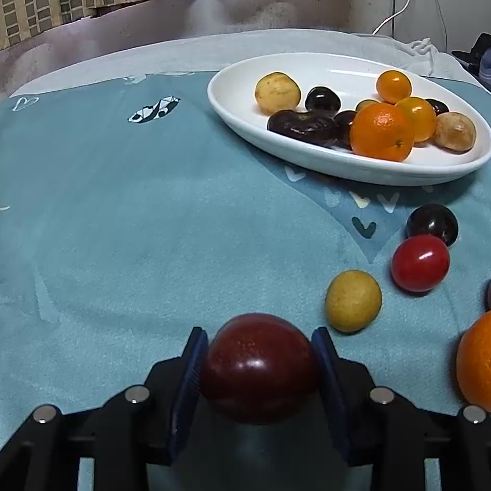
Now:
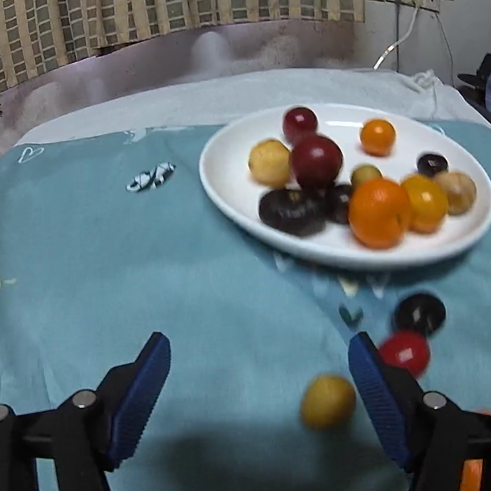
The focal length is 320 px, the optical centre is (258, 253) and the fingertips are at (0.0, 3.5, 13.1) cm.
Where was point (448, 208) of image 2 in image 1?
[449, 144]
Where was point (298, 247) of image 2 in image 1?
[312, 153]
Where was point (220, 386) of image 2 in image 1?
[234, 286]
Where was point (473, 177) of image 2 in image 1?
[472, 120]
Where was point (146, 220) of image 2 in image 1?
[150, 144]
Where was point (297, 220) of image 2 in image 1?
[308, 134]
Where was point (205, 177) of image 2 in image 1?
[214, 99]
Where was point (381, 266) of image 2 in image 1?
[393, 177]
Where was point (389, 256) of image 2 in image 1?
[402, 165]
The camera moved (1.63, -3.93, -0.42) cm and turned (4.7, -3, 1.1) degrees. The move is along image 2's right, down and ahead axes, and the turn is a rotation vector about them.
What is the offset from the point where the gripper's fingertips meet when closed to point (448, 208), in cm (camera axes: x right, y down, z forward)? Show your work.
Same point in image 1: (449, 144)
Lens distortion: too large to triangulate
Depth by eye ~ 22.0 cm
Right of the camera ~ 15.2 cm
Down from the camera ~ -3.6 cm
Offset = (right, down, depth) - fingertips = (15.2, -3.6, 22.0) - (0.0, 3.5, 13.1) = (15.2, -7.1, 8.9) cm
Between the fingers? no
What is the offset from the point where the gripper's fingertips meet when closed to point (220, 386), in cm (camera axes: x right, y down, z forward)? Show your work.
Same point in image 1: (234, 286)
Lens distortion: too large to triangulate
Depth by eye ~ 15.4 cm
Right of the camera ~ -2.0 cm
Down from the camera ~ 6.8 cm
Offset = (right, down, depth) - fingertips = (-2.0, 6.8, 15.4) - (0.0, 3.5, 13.1) = (-2.0, 3.3, 2.3) cm
Between the fingers? no
